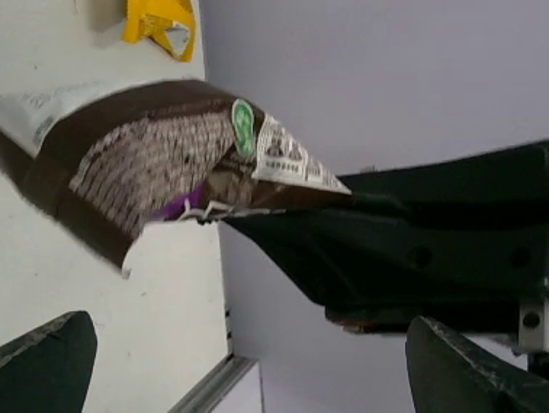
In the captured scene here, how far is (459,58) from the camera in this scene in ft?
1.86

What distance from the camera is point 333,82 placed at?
2.020 ft

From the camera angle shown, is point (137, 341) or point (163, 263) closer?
point (137, 341)

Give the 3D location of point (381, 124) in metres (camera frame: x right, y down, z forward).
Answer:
(0.111, -0.084, 0.607)

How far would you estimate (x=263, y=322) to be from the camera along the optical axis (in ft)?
2.34

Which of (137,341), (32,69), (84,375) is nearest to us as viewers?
(84,375)

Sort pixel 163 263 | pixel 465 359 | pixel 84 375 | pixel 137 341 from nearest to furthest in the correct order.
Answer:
pixel 465 359 → pixel 84 375 → pixel 137 341 → pixel 163 263

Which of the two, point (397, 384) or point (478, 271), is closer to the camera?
point (478, 271)

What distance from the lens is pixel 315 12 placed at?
60.7cm

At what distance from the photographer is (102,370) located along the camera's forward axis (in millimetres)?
456

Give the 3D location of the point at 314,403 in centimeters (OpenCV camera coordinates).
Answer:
(5.2, 25.6, 72.4)

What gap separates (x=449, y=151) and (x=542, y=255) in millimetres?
403

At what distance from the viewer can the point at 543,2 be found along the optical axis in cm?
53.1

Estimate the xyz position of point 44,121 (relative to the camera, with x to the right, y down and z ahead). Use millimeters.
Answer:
(-60, -22, 149)

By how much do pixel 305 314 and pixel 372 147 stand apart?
21.7 centimetres

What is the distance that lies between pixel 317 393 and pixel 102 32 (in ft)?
1.63

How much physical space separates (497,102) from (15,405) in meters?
0.55

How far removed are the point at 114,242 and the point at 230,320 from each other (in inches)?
23.54

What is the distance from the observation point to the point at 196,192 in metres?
0.15

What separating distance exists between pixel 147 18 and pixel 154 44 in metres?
0.07

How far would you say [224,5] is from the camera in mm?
639

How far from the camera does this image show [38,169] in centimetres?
14.7

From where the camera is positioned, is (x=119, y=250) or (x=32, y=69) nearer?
(x=119, y=250)
